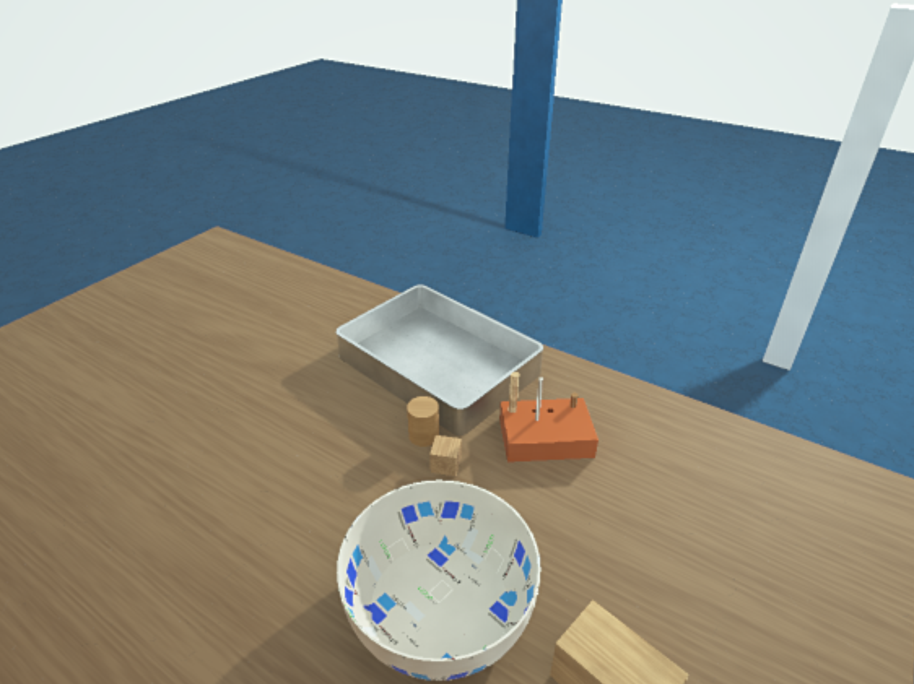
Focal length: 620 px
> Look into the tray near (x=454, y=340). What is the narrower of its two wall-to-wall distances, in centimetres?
15.3
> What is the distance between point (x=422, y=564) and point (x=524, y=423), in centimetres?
19.4
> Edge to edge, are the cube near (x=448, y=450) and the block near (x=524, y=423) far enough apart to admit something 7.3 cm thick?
no
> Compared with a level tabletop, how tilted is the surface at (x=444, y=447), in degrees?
2
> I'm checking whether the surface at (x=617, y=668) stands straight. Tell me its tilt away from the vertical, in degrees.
90
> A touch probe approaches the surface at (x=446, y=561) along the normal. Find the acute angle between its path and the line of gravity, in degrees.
0
